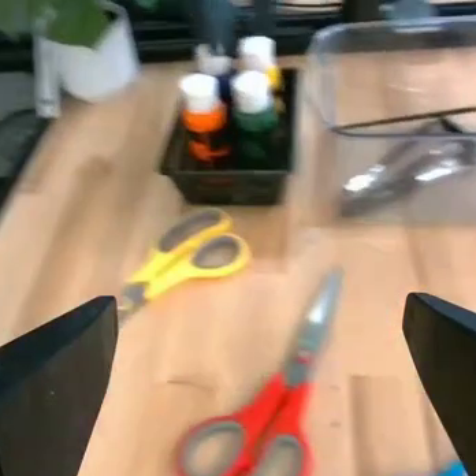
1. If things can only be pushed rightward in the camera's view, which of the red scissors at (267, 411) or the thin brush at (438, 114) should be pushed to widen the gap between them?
the thin brush
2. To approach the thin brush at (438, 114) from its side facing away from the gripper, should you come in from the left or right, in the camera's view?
right
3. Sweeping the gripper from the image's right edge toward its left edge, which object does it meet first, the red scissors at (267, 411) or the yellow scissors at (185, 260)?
the red scissors
